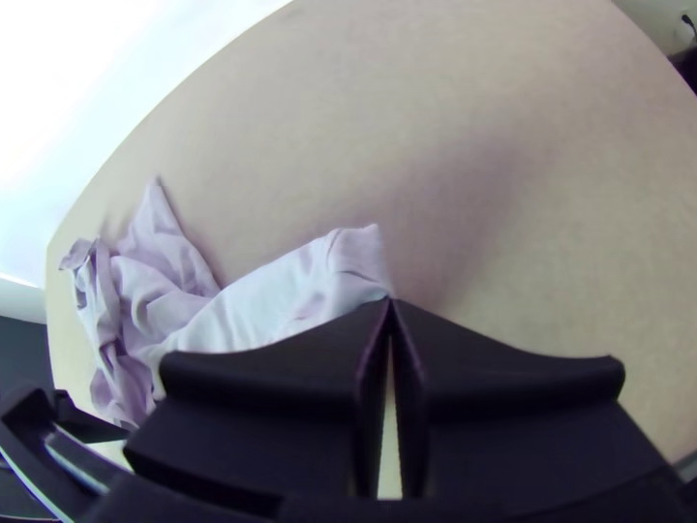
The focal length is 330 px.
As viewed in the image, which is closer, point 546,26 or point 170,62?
point 546,26

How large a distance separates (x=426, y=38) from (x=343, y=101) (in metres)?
0.097

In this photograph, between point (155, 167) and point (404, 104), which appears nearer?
point (404, 104)

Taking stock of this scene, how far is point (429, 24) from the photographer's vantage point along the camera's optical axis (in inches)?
9.60

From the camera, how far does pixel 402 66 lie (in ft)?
0.814

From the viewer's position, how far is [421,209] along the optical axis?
224mm

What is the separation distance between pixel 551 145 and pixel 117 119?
0.627 m

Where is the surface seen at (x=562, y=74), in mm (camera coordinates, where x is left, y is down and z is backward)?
(-163, -142, -187)

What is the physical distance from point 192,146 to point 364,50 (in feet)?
0.759

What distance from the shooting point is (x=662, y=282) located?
5.64 inches

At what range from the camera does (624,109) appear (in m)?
0.163

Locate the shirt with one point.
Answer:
(302, 291)

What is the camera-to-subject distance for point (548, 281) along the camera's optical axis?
0.594 ft

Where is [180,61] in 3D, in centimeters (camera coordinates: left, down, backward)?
(27.0, -29.1, -39.5)

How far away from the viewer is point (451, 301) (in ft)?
0.678

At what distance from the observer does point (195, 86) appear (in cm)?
38.7

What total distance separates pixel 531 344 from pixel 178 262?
1.040 feet

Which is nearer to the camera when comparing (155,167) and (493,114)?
(493,114)
